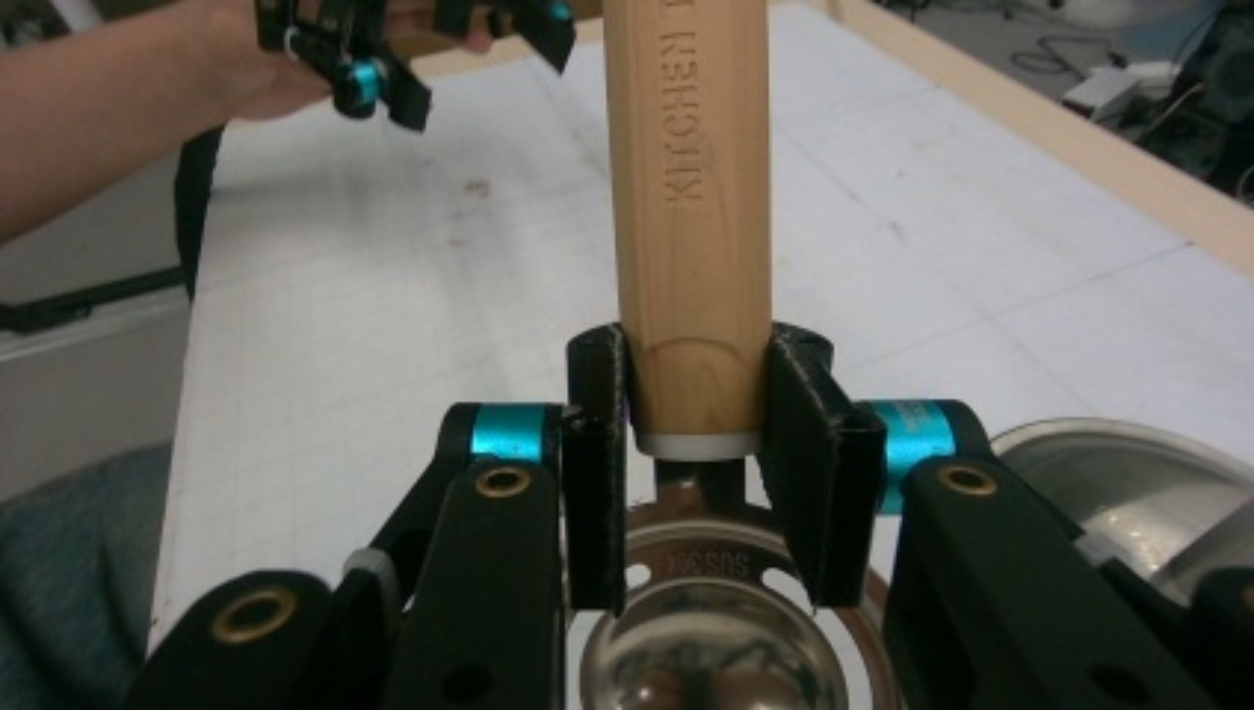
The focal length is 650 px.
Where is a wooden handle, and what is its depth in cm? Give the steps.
Location: (684, 45)
Edge pixels: (617, 232), (768, 225)
Apparent size = √((768 − 617)² + (232 − 225)²) = 151 px
Physical size ≈ 2.3 cm
Distance = focal length × physical size ÷ apparent size = 650 × 2.3 ÷ 151 = 9.9 cm
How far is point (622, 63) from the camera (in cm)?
9.5
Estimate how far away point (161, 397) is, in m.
1.31
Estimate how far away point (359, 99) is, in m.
0.26
